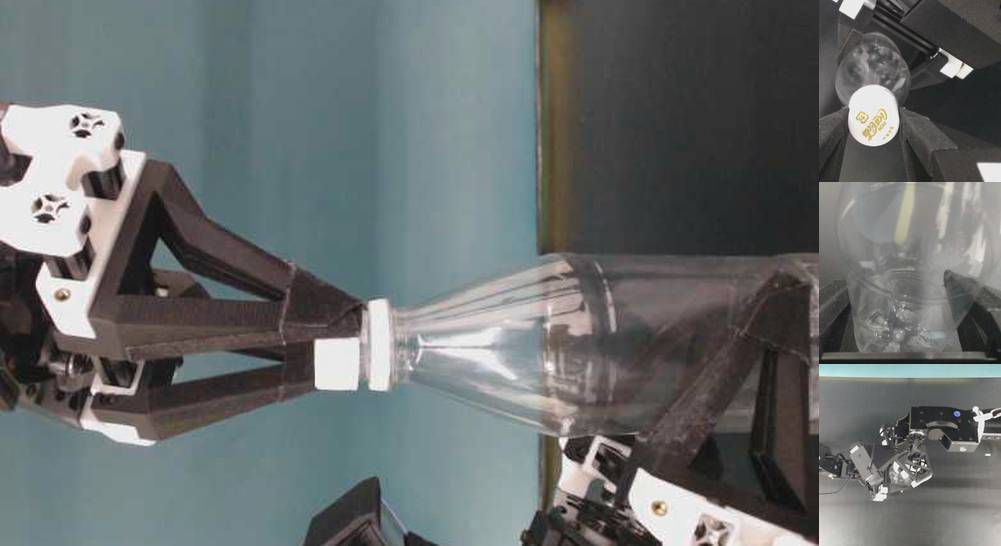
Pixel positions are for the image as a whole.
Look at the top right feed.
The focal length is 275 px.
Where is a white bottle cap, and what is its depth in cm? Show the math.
Pixel: (873, 115)
Endpoints: (873, 84), (873, 146)
Apparent span = 146 - 84 = 62 px
Real span ≈ 3.5 cm
Depth = focal length × real span / apparent span = 275 × 3.5 / 62 = 15.5 cm
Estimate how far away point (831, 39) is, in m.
0.34
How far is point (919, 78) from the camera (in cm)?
27.0
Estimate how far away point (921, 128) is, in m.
0.11
